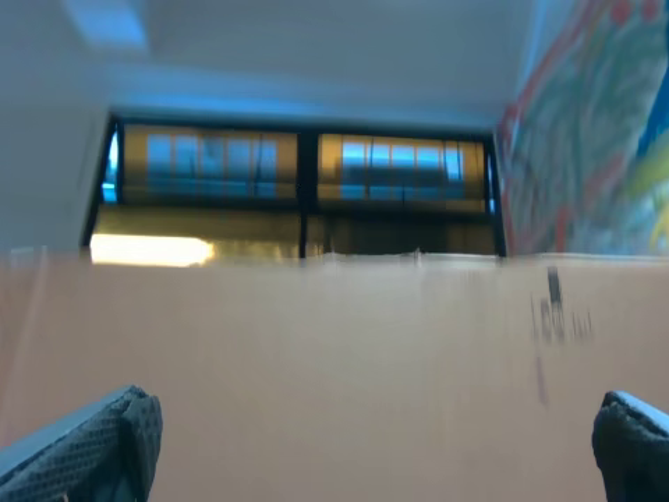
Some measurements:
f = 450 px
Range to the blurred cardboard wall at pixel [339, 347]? Around 0.90 metres.
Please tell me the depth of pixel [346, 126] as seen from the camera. Around 3.21 metres.
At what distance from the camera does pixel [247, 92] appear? Around 3.03 metres.
